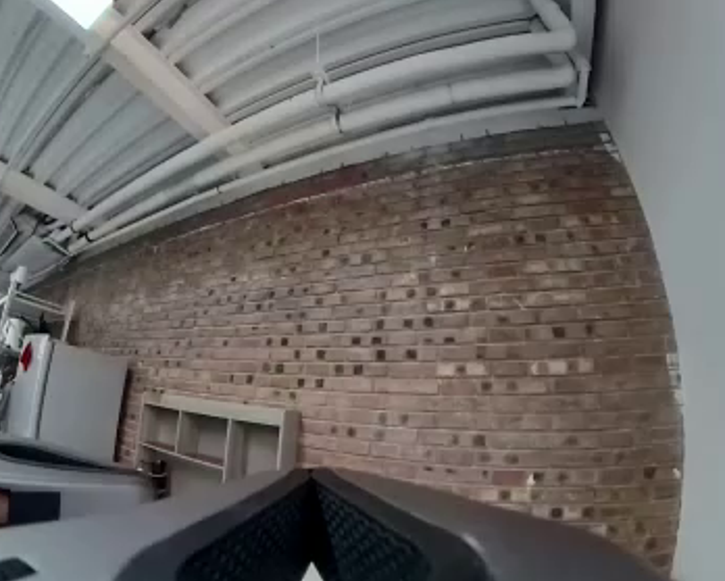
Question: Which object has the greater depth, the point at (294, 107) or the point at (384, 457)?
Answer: The point at (294, 107).

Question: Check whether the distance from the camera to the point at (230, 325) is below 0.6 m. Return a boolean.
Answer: False

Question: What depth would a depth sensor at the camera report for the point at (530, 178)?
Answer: ~1.25 m.

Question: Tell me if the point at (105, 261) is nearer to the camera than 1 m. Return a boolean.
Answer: False

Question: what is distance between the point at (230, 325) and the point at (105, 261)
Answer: ~1.92 m.

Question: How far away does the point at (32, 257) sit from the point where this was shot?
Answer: ~2.53 m.

